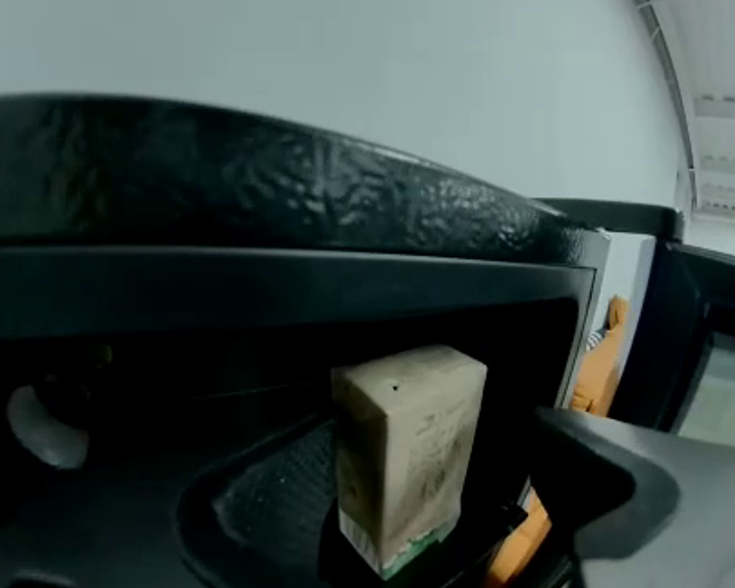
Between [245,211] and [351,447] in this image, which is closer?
[245,211]

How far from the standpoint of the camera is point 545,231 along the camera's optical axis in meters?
0.077

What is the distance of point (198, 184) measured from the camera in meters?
0.040

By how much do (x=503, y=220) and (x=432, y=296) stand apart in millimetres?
31

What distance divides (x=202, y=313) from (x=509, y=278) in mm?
74

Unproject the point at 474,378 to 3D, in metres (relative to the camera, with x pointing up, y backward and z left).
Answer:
(-0.035, -0.103, -0.042)

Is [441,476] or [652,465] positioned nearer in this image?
[652,465]

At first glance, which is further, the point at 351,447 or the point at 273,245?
the point at 351,447

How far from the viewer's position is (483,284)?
0.068 m

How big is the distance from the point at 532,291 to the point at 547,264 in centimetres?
1.3

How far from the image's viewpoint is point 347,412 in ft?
0.294

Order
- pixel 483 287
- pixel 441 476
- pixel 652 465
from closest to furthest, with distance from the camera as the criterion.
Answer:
pixel 652 465, pixel 483 287, pixel 441 476

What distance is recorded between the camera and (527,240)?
0.074 metres

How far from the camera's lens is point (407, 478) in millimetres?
88

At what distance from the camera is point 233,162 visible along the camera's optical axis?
0.036 meters

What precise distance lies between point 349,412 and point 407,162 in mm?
77

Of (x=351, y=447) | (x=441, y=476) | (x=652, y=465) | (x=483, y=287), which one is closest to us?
(x=652, y=465)

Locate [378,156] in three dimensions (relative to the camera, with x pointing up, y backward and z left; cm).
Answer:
(2.5, -4.7, -0.1)

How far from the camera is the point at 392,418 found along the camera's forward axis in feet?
0.256

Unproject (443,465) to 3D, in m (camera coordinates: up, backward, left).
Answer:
(-0.081, -0.113, -0.032)

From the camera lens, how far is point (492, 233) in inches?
2.58
